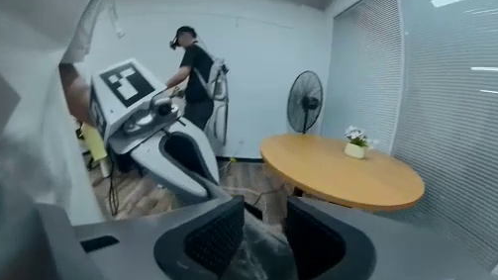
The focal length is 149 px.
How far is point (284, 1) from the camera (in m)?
1.858
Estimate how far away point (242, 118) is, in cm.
209.7
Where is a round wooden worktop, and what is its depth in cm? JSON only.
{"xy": [341, 177], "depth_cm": 57.0}
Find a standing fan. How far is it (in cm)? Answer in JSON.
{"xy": [307, 102], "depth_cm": 179.4}
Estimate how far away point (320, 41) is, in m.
2.014
